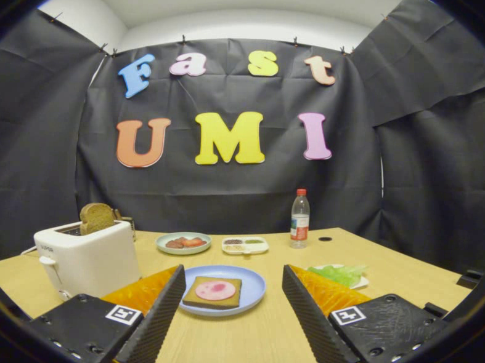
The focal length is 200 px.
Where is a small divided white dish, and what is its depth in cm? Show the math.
Pixel: (244, 244)
Opposite edges: (221, 247), (268, 245)
Size in pixels = √((268 - 221)² + (247 - 245)²) = 47 px
True size ≈ 16.3 cm
Distance from the camera = focal length × true size / size in pixels = 200 × 16.3 / 47 = 69.4 cm
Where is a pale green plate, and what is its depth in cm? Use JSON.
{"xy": [183, 243], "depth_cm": 64.1}
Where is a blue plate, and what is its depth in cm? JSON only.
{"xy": [253, 290], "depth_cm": 34.7}
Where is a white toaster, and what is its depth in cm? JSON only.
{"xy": [88, 259], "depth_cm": 20.6}
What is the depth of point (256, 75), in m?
1.039
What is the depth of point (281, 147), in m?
1.035
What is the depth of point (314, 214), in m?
1.035
